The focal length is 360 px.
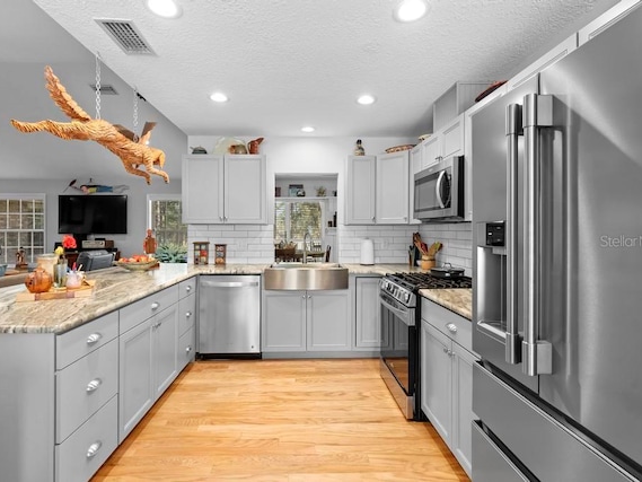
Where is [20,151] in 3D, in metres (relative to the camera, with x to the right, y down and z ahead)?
(-5.70, -1.69, 6.60)

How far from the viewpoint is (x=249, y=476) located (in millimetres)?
1837

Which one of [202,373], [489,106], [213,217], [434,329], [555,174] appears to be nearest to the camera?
[555,174]

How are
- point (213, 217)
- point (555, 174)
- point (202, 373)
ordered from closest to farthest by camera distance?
point (555, 174) < point (202, 373) < point (213, 217)

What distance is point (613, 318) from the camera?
0.76 metres

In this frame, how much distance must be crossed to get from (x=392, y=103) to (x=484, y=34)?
3.69ft

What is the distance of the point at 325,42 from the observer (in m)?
2.16

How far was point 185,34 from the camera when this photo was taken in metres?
2.05

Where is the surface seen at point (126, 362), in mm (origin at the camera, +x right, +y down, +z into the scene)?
(-1110, 696, 2014)

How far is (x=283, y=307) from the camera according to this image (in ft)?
11.6

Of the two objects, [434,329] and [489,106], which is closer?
[489,106]

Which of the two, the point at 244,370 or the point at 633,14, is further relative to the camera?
the point at 244,370

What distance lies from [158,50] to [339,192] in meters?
2.46

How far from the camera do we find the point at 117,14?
1.84m

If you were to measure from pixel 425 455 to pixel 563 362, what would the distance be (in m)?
1.48

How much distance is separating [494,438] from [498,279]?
1.74ft

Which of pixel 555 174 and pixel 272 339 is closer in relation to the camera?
pixel 555 174

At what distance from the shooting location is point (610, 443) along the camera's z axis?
2.54 ft

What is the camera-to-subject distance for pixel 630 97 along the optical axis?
2.37 feet

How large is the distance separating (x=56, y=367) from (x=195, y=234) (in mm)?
2792

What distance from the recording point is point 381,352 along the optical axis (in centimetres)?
311

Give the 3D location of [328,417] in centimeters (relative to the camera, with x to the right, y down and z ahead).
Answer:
(5, 120, 246)

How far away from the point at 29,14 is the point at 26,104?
130 inches
